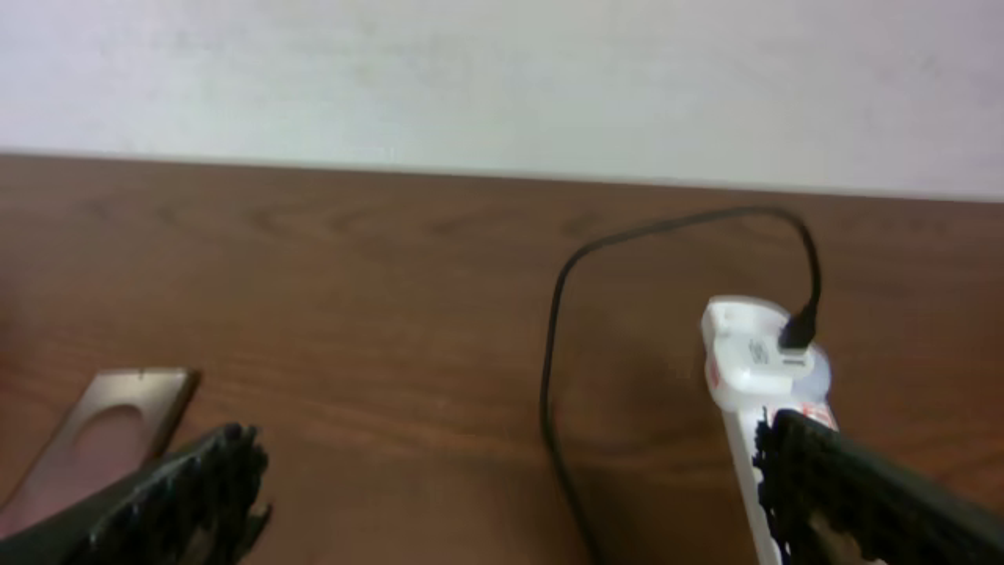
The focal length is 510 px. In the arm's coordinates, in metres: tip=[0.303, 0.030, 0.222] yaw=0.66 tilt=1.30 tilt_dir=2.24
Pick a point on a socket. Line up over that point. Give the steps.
Socket: pixel (760, 369)
Where the gripper would land: below the picture
Error right in the picture ≈ 0.157 m
Error up in the picture ≈ 0.155 m
Picture right, in the arm's axes = (cos(yaw), sin(yaw)) = (cos(0.66), sin(0.66)) = (0.790, 0.613)
Picture up, in the arm's axes = (-sin(yaw), cos(yaw)) = (-0.613, 0.790)
Move = error right × picture right + error up × picture up = 0.157 × (0.790, 0.613) + 0.155 × (-0.613, 0.790) = (0.029, 0.219) m
Target = tip + move = (0.303, 0.030) + (0.029, 0.219) = (0.332, 0.249) m
Distance to move = √(0.029² + 0.219²) = 0.221 m
Lined up to begin with (within 0.02 m)? 0.221 ≥ 0.02, so no
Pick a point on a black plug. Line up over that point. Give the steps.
Black plug: pixel (797, 333)
Where the gripper would land: below the picture
Error right in the picture ≈ 0.185 m
Error up in the picture ≈ 0.175 m
Picture right, in the arm's axes = (cos(yaw), sin(yaw)) = (cos(0.66), sin(0.66)) = (0.790, 0.613)
Picture up, in the arm's axes = (-sin(yaw), cos(yaw)) = (-0.613, 0.790)
Move = error right × picture right + error up × picture up = 0.185 × (0.790, 0.613) + 0.175 × (-0.613, 0.790) = (0.039, 0.252) m
Target = tip + move = (0.303, 0.030) + (0.039, 0.252) = (0.342, 0.282) m
Distance to move = √(0.039² + 0.252²) = 0.255 m
Lined up to begin with (within 0.02 m)? 0.255 ≥ 0.02, so no
